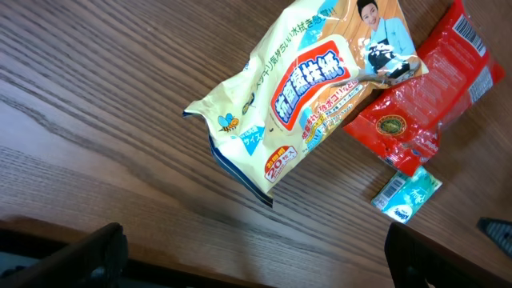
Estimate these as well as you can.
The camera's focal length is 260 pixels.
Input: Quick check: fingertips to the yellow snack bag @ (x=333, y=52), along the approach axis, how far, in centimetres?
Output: 15.3 centimetres
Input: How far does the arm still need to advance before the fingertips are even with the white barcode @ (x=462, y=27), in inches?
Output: 7.9 inches
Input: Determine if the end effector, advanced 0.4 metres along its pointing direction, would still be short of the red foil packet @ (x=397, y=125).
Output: no
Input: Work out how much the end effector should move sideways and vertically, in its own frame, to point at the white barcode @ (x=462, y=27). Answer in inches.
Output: right by 7.8 inches, up by 2.5 inches
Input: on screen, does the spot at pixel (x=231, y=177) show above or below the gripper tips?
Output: above
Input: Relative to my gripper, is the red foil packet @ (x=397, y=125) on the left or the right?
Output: right
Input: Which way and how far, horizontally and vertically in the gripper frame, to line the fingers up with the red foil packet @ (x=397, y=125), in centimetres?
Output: right by 14.7 centimetres, down by 2.8 centimetres
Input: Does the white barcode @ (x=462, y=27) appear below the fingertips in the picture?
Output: no
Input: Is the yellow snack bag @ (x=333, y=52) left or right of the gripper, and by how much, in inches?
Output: right by 2.5 inches
